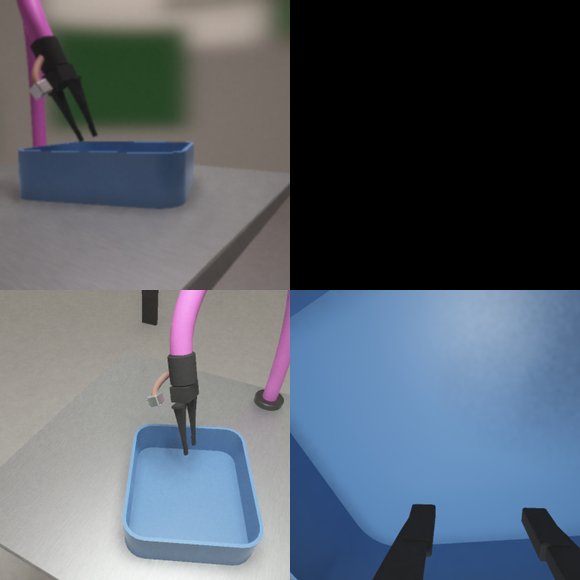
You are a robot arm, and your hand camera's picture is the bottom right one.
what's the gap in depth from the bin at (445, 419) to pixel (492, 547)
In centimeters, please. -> 4.7 cm behind.
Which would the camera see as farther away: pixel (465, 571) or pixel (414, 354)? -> Pixel (465, 571) is further away.
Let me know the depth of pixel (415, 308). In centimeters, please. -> Close to 18.1 cm.
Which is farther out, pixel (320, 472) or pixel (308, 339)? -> Probably pixel (320, 472).
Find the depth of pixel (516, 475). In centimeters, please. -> The depth is 22.3 cm.
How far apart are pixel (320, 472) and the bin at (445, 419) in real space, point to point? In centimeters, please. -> Around 16.9 cm.
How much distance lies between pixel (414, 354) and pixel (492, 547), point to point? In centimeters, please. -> Close to 19.6 cm.
